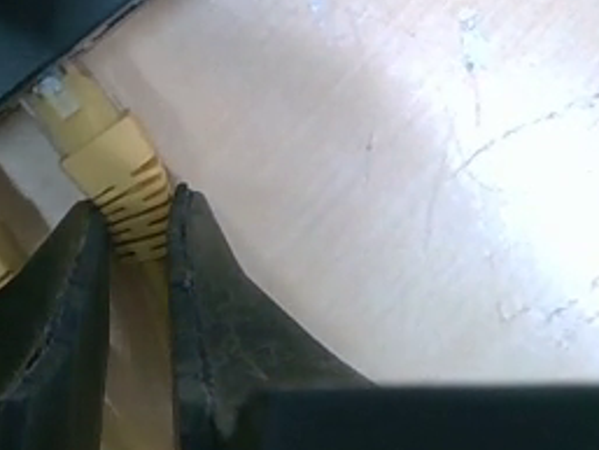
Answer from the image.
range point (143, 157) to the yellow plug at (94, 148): 0.3 inches
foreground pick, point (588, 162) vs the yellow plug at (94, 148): the yellow plug at (94, 148)
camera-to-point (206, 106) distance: 6.0 inches
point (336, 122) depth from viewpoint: 6.1 inches
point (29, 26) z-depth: 4.9 inches
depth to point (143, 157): 5.5 inches
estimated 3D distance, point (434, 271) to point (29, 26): 3.1 inches
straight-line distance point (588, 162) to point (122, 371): 3.3 inches
